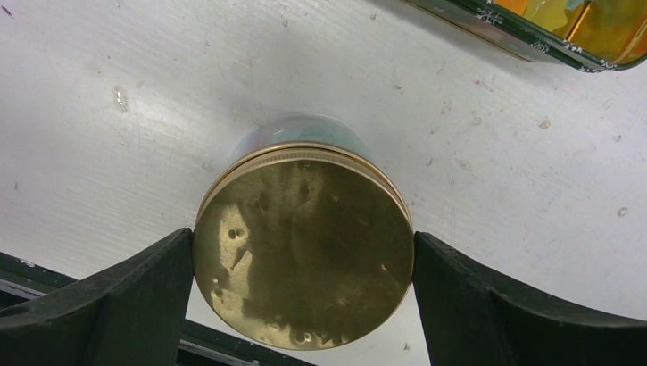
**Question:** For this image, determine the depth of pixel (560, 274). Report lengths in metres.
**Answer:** 0.239 m

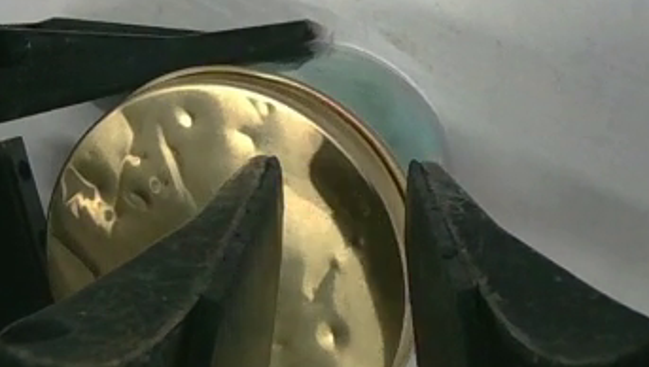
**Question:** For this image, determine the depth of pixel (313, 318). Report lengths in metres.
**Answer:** 0.168 m

